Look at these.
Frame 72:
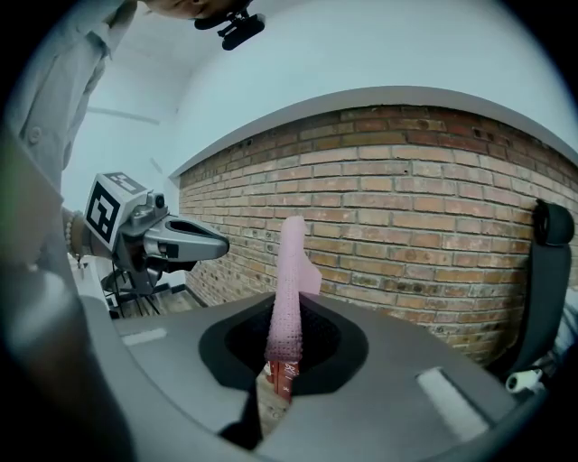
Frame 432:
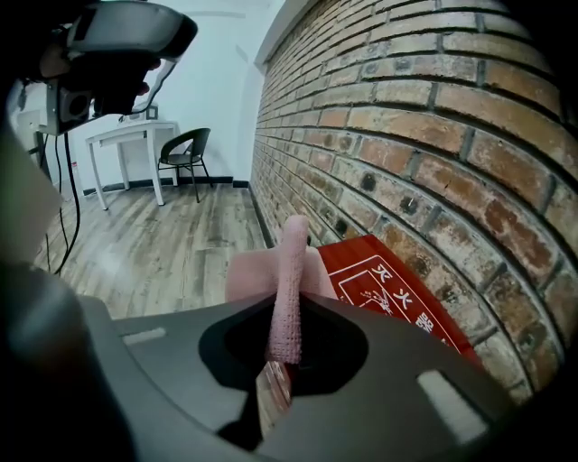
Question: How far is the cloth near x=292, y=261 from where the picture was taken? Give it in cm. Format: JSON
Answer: {"result_cm": 10.4}

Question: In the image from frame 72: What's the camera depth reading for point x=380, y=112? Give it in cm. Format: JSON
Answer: {"result_cm": 36.7}

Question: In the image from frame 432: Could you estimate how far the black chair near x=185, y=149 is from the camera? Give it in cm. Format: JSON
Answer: {"result_cm": 126.0}

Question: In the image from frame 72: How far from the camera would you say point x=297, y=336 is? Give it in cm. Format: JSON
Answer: {"result_cm": 7.0}

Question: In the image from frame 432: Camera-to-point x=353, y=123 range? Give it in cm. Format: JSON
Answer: {"result_cm": 23.9}

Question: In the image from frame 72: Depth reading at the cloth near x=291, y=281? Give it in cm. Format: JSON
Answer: {"result_cm": 9.5}

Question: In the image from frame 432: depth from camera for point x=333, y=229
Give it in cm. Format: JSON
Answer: {"result_cm": 33.2}

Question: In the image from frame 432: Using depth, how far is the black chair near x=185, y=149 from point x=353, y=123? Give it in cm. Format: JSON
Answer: {"result_cm": 183.1}

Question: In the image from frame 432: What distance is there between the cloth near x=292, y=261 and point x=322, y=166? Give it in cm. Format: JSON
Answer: {"result_cm": 32.7}

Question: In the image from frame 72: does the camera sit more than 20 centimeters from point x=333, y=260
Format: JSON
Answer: {"result": true}

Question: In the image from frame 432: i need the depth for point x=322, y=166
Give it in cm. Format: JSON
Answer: {"result_cm": 35.2}

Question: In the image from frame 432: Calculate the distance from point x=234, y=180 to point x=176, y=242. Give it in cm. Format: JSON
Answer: {"result_cm": 107.3}

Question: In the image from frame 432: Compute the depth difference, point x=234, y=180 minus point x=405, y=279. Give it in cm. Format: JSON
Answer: {"result_cm": 145.5}

